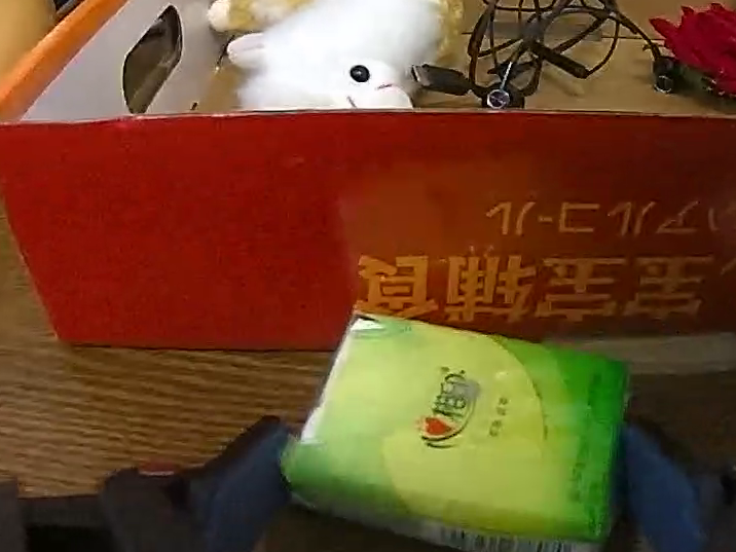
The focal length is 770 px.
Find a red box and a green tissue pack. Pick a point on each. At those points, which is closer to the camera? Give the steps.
Red box: at (278, 231), depth ≈ 16.6 cm
Green tissue pack: at (462, 443), depth ≈ 14.0 cm
Depths: 14.0 < 16.6
Closer to the camera: green tissue pack
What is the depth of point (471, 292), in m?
0.18
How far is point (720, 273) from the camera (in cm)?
18.0
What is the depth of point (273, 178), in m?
0.16
